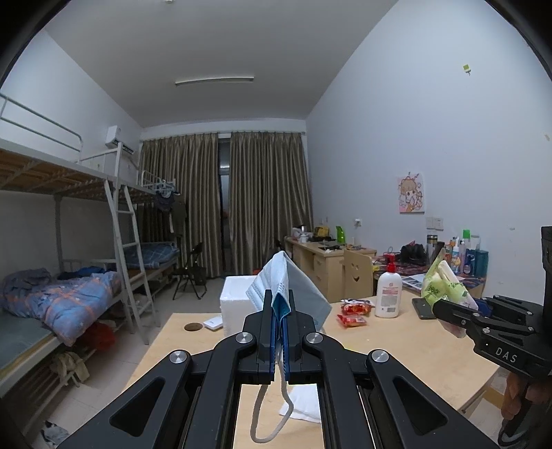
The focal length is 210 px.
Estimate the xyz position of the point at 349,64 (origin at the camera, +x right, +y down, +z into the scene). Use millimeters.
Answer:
(916, -2249, 1896)

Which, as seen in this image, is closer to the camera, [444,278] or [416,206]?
[444,278]

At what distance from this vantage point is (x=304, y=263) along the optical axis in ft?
8.95

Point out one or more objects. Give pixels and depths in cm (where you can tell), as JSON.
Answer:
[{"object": "mask", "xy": [287, 287]}, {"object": "white tissue", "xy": [304, 403], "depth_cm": 27.6}]

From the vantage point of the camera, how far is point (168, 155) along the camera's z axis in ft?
11.34

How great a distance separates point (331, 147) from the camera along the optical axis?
287.6cm

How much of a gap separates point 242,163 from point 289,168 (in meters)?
0.89

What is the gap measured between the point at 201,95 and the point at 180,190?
5.745 ft

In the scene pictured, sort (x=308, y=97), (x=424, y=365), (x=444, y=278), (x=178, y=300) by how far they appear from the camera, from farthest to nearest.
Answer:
(x=308, y=97) > (x=178, y=300) > (x=424, y=365) > (x=444, y=278)

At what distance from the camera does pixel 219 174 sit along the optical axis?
3745 mm

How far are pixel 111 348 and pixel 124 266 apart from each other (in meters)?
0.77

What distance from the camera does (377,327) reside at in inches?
20.56

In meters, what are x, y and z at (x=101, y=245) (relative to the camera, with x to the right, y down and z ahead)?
(-2.553, 0.075, 2.312)

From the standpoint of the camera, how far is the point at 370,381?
6.0cm

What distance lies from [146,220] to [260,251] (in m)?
2.31

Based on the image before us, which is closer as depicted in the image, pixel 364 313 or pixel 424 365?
pixel 424 365

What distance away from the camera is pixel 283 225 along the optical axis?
3909 mm

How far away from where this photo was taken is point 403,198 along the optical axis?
1.53 m
